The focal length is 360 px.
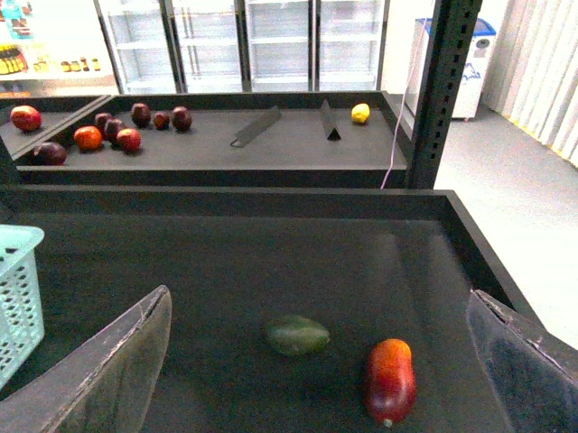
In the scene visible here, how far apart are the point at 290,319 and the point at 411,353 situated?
19.0 cm

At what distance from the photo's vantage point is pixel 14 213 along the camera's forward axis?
2.954 ft

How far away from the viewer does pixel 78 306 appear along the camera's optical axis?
631mm

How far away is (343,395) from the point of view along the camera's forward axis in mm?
488

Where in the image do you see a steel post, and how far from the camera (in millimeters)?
[448,89], 711 millimeters

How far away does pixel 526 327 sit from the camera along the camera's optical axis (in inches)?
3.18

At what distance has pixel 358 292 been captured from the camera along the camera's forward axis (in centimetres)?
65.5

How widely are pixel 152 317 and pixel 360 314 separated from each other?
1.853 feet

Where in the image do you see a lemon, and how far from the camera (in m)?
(360, 114), 1.381 m

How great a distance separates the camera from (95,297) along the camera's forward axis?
652 millimetres

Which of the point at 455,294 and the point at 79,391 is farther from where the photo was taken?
the point at 455,294

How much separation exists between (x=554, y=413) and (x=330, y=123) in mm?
1310

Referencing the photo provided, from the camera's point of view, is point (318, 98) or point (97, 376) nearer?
point (97, 376)

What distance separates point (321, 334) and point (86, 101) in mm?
1611

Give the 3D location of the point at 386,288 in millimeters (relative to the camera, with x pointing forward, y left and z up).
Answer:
(667, -181, -125)

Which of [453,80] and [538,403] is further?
[453,80]

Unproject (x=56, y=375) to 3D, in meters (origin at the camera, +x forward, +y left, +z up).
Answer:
(0.067, 0.044, -0.029)

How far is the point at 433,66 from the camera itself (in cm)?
71.1

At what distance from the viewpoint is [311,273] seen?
701 mm
